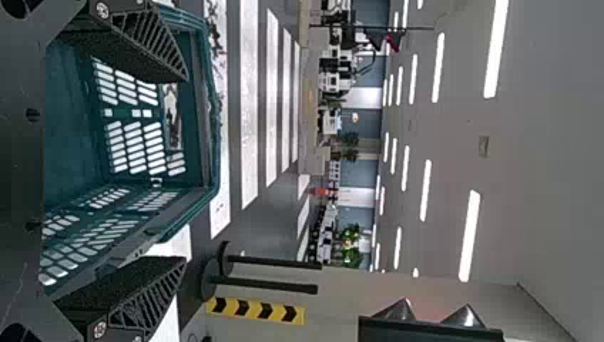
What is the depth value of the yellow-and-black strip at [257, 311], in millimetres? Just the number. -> 2377
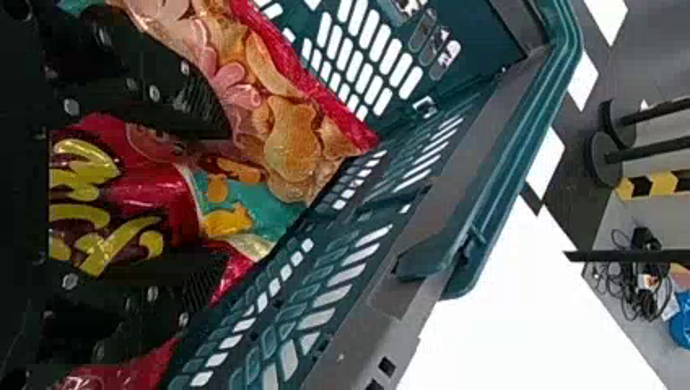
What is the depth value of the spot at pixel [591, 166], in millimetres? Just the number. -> 1907
